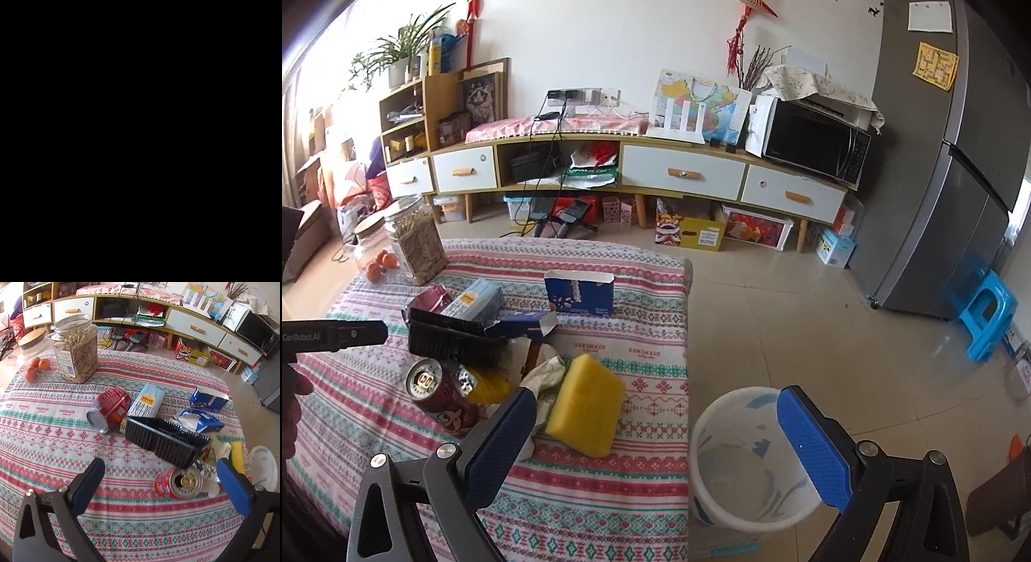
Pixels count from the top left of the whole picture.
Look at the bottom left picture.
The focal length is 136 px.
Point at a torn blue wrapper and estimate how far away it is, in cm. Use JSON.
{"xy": [201, 421], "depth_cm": 24.1}
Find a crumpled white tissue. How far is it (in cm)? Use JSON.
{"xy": [221, 449], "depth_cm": 24.4}
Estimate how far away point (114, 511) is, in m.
0.18
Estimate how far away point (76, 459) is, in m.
0.20
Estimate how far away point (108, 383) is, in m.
0.30
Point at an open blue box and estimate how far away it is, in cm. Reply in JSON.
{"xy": [208, 400], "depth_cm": 31.6}
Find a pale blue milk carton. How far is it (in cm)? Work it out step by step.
Location: (147, 404)
Edge pixels: (136, 398), (158, 409)
Size in the image = √((158 - 136)² + (409 - 398)²) = 25 px
Real size ≈ 4.9 cm
Distance from the camera = focal length × real size / size in the image = 136 × 4.9 / 25 = 26.7 cm
